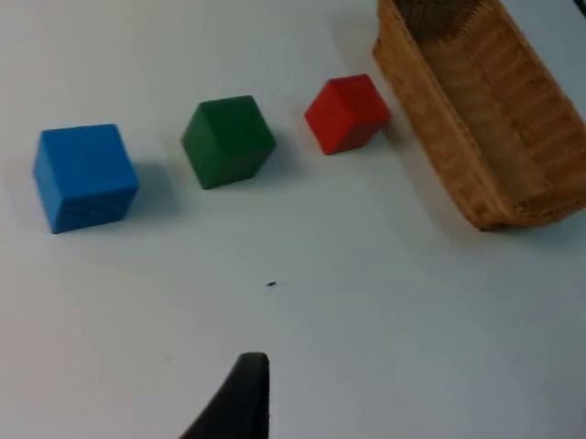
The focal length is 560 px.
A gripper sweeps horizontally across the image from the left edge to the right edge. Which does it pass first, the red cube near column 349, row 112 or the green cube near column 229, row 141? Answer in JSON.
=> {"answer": "the green cube"}
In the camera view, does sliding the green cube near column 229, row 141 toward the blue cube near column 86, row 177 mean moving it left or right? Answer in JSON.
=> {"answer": "left"}
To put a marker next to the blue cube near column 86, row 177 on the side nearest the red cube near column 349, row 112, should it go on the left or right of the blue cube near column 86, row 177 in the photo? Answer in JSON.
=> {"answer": "right"}
